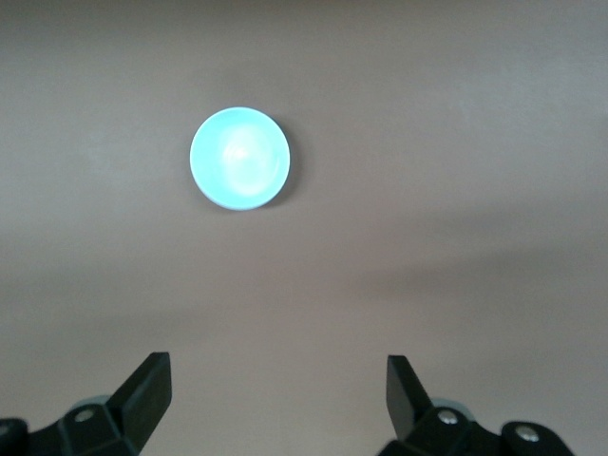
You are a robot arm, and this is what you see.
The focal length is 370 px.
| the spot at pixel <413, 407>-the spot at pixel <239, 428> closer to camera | spot at pixel <413, 407> |
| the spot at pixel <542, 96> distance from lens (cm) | 46.7 |
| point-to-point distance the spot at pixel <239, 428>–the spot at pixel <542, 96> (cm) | 62.4 |
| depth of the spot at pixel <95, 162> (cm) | 48.7 |
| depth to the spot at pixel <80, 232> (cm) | 50.2 |
